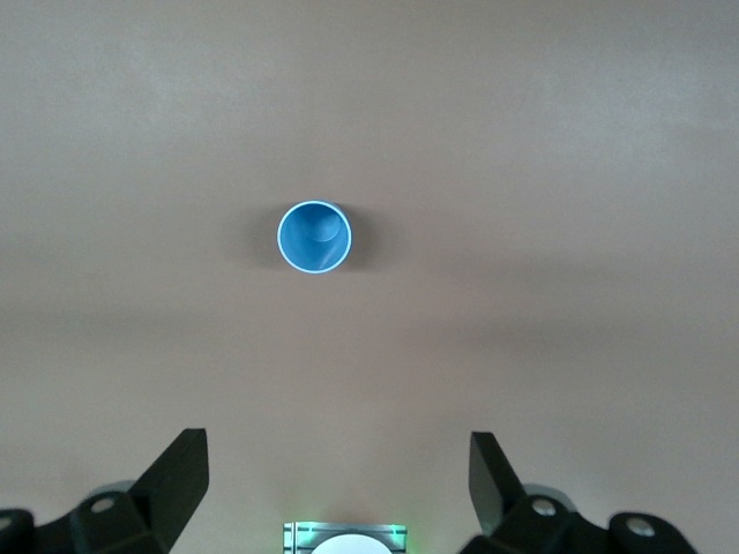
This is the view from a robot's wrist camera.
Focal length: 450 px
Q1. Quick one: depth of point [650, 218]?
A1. Close to 58.0 cm.

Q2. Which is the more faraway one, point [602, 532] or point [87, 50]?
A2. Point [87, 50], it's more distant.

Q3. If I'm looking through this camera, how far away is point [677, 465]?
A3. Maybe 68.4 cm.

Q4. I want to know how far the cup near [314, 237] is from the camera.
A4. Looks like 57.4 cm.

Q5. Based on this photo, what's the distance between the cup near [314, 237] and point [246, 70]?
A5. It comes to 21.2 cm.

